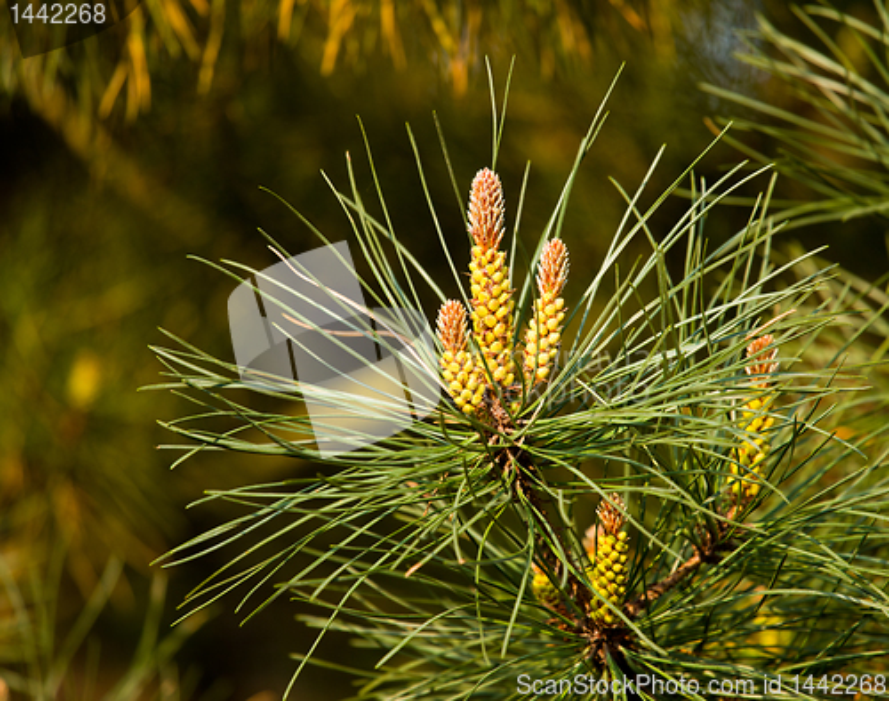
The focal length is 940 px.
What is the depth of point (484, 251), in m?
0.312
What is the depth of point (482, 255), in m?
0.312
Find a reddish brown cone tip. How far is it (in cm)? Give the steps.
Position in the image: (486, 210)
Edge pixels: (486, 168), (486, 249)
Size in pixels = 249 - 168 = 81 px
Physical size ~ 2.7 cm
Depth = focal length * physical size / size in pixels = 940 * 2.7 / 81 = 31.3 cm
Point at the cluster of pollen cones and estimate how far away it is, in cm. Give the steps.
Position in the image: (498, 310)
Edge pixels: (475, 411), (495, 173)
Size in pixels = sqrt((495 - 475)**2 + (411 - 173)**2) = 239 px
Physical size ~ 8.0 cm
Depth = focal length * physical size / size in pixels = 940 * 8.0 / 239 = 31.5 cm
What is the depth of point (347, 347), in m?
0.335
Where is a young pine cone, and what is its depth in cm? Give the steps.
Position in the image: (491, 280)
Edge pixels: (482, 169), (500, 385)
Size in pixels = sqrt((500 - 482)**2 + (385 - 169)**2) = 217 px
Physical size ~ 7.2 cm
Depth = focal length * physical size / size in pixels = 940 * 7.2 / 217 = 31.2 cm
